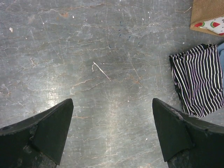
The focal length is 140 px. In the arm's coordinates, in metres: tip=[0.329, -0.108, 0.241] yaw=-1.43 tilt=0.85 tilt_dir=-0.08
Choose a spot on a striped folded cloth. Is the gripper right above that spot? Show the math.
Striped folded cloth: at (199, 84)
Spot straight below the gripper: (92, 86)
Gap right in the picture ≈ 0.310 m
Gap up in the picture ≈ 0.002 m
Picture right, in the arm's axes = (cos(yaw), sin(yaw)) = (cos(-1.43), sin(-1.43)) = (0.140, -0.990)
Picture up, in the arm's axes = (-sin(yaw), cos(yaw)) = (0.990, 0.140)
Move = gap right * picture right + gap up * picture up = 0.310 * (0.140, -0.990) + 0.002 * (0.990, 0.140) = (0.045, -0.307) m
Target = tip + move = (0.329, -0.108) + (0.045, -0.307) = (0.374, -0.415) m
Length of the move = sqrt(0.045^2 + (-0.307)^2) = 0.310 m
Lined up (within 0.02 m)? 0.310 >= 0.02, so no
